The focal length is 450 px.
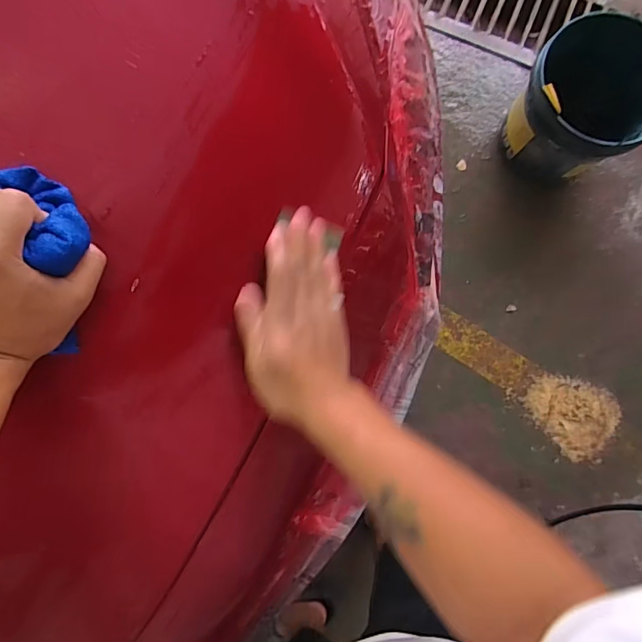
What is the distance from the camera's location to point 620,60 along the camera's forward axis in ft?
3.55

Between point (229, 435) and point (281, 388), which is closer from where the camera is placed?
point (281, 388)

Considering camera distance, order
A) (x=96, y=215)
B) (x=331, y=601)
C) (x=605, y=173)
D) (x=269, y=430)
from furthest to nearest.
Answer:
(x=605, y=173) → (x=331, y=601) → (x=269, y=430) → (x=96, y=215)

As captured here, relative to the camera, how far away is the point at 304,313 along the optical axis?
0.41m

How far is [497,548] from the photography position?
31.2 cm

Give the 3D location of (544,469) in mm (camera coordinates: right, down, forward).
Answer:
(615, 406, 1232)

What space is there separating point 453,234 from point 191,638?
1.15 metres

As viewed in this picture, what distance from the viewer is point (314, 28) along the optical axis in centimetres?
42.1

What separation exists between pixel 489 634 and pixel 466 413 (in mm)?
1019

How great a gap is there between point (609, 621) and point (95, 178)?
1.514 ft

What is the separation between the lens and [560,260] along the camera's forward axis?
126.4cm

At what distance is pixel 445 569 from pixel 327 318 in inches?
8.72

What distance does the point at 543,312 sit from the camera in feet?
4.15

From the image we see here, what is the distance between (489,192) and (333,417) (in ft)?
3.71

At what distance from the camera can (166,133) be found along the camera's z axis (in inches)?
15.23

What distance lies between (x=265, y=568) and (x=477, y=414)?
2.925ft

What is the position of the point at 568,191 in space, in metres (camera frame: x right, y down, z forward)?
(0.725, -0.380, 1.277)

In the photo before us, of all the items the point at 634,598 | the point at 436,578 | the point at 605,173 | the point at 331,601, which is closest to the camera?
the point at 634,598

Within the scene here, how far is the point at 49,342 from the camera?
34.7 cm

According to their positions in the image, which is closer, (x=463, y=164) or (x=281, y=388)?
(x=281, y=388)

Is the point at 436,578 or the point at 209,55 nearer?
the point at 436,578

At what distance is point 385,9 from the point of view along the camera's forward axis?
48.2cm

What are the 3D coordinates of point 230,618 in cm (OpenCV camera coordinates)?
(-10.4, 34.5, 54.4)
